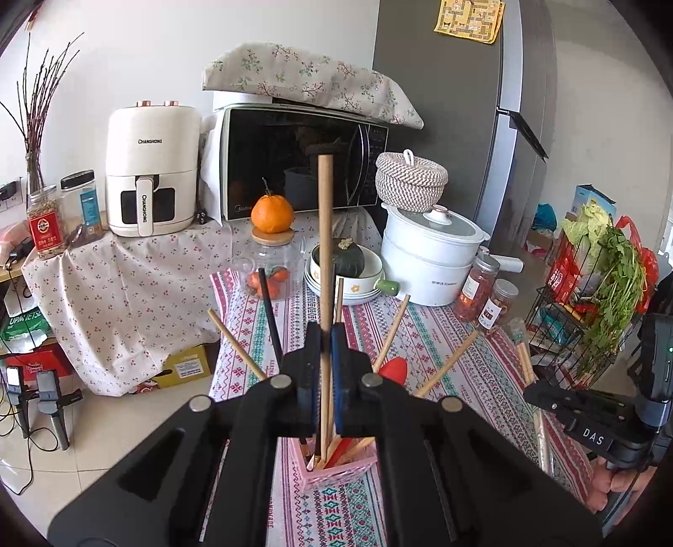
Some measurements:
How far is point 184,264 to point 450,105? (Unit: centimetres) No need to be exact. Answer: Around 86 cm.
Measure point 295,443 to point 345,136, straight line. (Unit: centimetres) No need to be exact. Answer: Around 62 cm.
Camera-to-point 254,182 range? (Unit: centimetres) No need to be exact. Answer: Around 51 cm.
